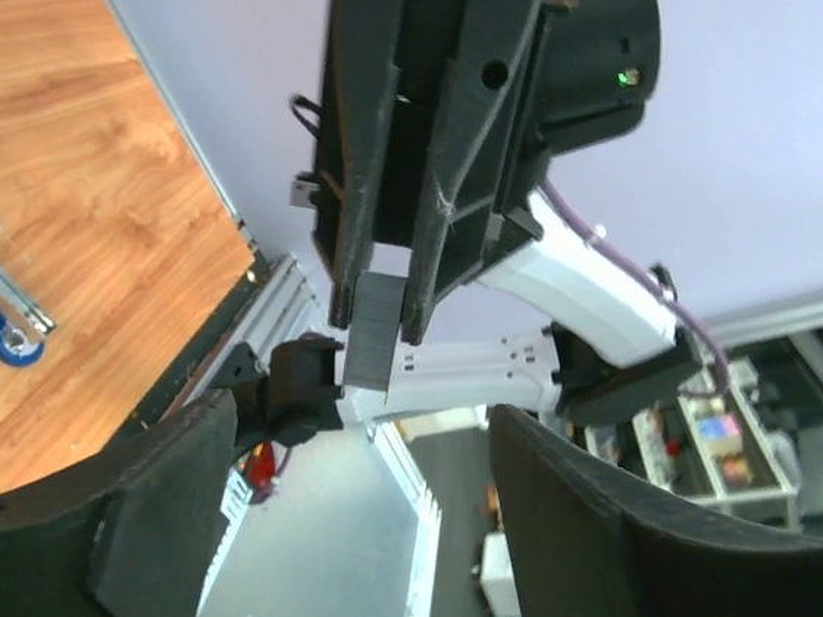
the silvery-grey rectangular staple block width across (cm) = 1.2
longest extent of the silvery-grey rectangular staple block (cm) = 3.1
